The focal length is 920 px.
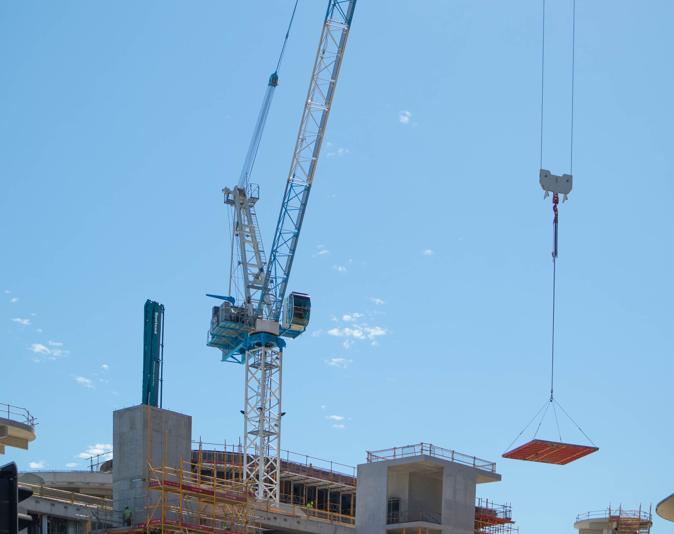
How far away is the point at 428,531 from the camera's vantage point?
189 ft

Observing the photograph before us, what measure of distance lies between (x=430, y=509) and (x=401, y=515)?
319 centimetres

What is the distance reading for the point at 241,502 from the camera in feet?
157

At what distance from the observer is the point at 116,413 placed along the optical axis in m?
48.7

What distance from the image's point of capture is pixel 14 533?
32.8 feet

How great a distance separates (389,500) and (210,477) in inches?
698

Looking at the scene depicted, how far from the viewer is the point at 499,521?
64375 mm

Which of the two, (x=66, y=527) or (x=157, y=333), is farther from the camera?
(x=157, y=333)

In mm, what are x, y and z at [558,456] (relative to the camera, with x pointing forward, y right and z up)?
(48094, 11597, -9939)

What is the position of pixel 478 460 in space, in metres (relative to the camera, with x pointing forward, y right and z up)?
(61.12, 9.40, -12.83)

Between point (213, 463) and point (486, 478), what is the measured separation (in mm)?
24471

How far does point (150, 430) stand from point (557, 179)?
25.3m

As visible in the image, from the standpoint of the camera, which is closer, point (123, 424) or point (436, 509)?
point (123, 424)

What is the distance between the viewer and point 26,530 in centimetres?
4238

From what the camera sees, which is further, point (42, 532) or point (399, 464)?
point (399, 464)

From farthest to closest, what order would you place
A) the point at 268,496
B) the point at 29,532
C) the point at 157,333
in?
1. the point at 268,496
2. the point at 157,333
3. the point at 29,532

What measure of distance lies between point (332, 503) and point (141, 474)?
35370 mm

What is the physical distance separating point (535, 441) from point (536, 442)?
90 mm

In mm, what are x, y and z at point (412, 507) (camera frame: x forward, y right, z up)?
(59594, 4885, -15615)

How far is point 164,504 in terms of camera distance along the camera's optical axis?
4450cm

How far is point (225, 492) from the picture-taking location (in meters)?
47.4

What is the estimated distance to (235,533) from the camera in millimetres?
48656

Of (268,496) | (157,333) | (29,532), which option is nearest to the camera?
(29,532)
